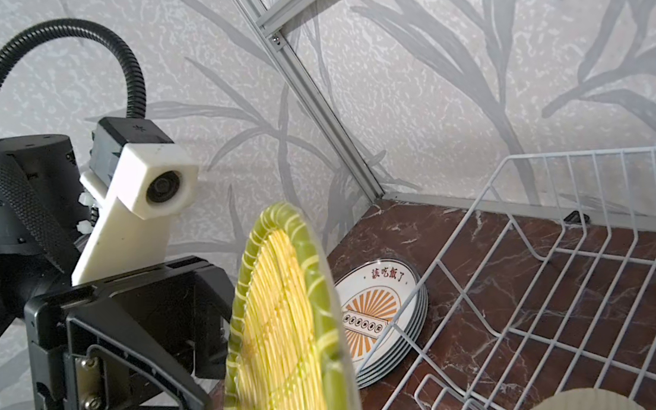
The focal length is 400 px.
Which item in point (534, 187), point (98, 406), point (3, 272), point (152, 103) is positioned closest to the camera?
point (98, 406)

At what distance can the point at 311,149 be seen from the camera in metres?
0.858

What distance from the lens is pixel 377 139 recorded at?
2.595 ft

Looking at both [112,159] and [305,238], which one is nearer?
[305,238]

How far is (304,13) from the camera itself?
2.282 ft

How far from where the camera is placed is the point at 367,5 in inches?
22.73

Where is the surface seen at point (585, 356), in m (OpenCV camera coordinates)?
(0.247, 0.136, 0.362)

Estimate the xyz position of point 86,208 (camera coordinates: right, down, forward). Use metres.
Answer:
(-0.155, 0.003, 0.270)

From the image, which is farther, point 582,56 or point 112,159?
point 582,56

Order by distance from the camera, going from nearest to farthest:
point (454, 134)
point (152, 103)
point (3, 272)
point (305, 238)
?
point (305, 238), point (3, 272), point (454, 134), point (152, 103)

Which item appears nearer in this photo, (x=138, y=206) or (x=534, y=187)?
(x=138, y=206)

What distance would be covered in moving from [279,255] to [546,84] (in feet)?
1.408

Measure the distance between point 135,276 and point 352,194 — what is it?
0.704m

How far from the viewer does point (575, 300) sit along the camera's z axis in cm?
41.1

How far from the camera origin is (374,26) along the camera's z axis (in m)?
0.596

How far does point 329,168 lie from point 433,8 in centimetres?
43.1

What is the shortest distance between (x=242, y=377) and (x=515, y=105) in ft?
1.502

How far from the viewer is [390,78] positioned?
64.2 centimetres

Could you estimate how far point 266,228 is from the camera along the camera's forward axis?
0.518 feet

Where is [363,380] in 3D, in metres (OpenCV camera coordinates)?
(0.045, 0.205, 0.485)

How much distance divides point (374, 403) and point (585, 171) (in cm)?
37.8

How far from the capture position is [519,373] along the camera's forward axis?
1.291ft

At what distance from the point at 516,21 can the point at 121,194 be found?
42.3cm
